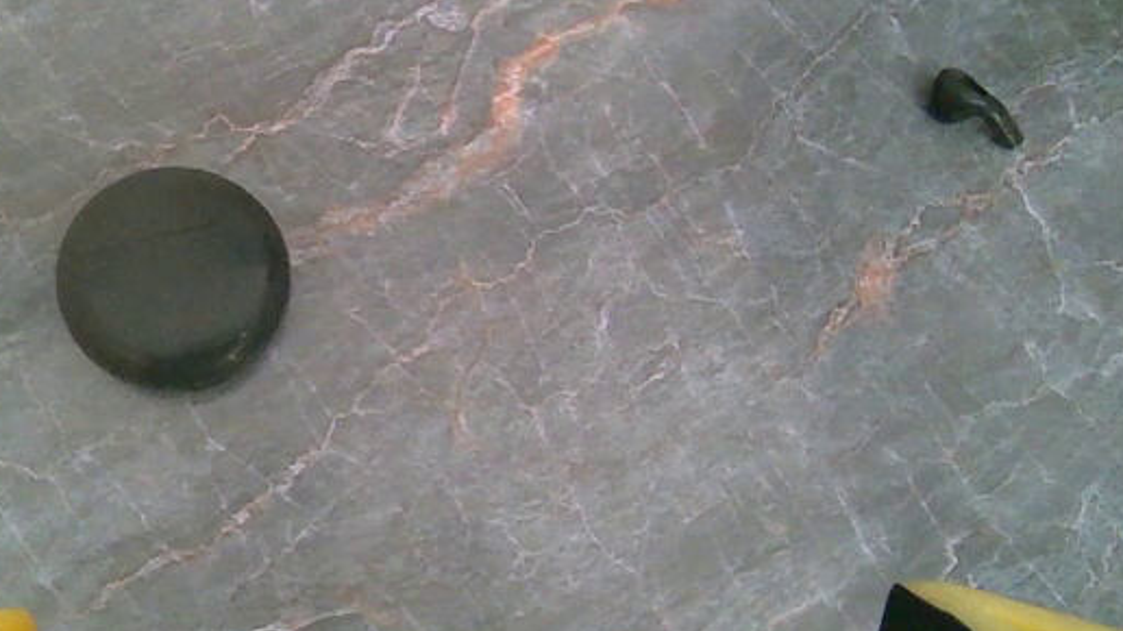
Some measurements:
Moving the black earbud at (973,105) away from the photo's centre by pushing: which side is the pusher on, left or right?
Left.
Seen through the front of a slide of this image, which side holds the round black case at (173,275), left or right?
Left.
